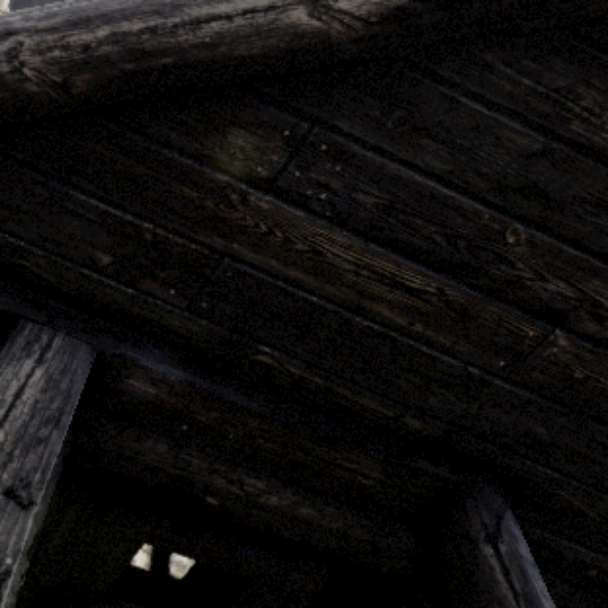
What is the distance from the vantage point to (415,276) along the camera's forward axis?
297 cm

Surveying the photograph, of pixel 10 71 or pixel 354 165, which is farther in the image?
pixel 354 165

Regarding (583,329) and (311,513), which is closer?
(583,329)

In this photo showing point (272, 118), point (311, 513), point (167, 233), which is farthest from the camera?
point (311, 513)

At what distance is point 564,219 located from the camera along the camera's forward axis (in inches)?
114

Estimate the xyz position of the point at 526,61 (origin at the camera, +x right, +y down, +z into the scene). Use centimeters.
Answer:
(85, -96, 255)

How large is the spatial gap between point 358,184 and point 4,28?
1559mm

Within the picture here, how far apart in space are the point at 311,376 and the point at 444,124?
1338 millimetres

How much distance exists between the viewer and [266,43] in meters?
2.18

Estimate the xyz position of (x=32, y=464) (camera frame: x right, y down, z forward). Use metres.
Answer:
(-0.97, 0.57, 2.15)

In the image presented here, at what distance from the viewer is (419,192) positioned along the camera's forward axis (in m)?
2.78

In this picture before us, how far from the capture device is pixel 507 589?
2939 mm

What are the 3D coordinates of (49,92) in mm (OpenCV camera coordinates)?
(-959, -800, 2183)

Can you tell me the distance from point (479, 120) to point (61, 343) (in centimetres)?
202

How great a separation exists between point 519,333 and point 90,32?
2316 millimetres

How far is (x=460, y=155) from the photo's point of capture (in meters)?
2.71

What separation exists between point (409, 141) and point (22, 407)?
6.21 ft

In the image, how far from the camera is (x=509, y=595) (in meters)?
2.92

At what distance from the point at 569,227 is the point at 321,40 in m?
1.41

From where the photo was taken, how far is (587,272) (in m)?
3.03

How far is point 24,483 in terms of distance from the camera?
207 cm

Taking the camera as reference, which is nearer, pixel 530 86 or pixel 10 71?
pixel 10 71

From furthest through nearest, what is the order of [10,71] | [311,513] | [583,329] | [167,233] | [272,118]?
[311,513] → [583,329] → [167,233] → [272,118] → [10,71]
